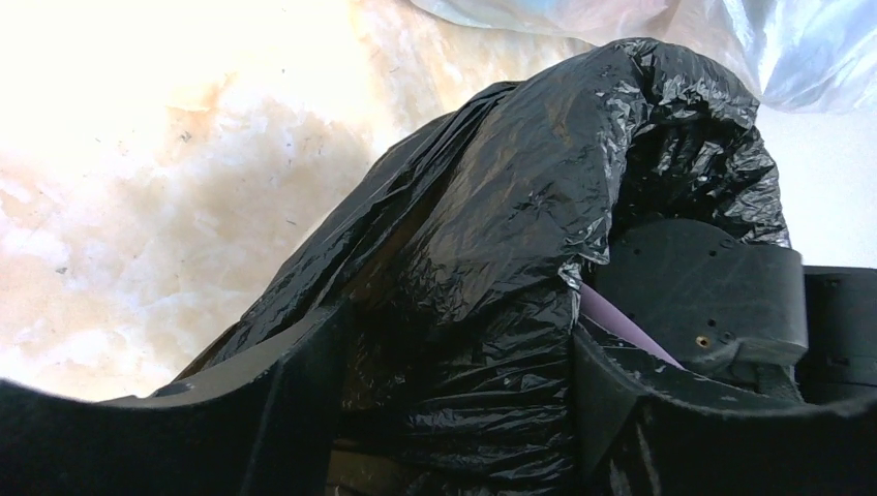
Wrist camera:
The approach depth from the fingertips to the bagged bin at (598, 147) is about 2.3 centimeters.
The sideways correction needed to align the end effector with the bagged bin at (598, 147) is 4.4 centimeters to the right.
